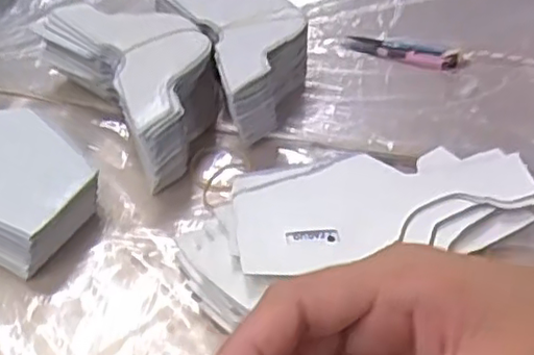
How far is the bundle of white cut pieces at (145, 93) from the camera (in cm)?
55.2
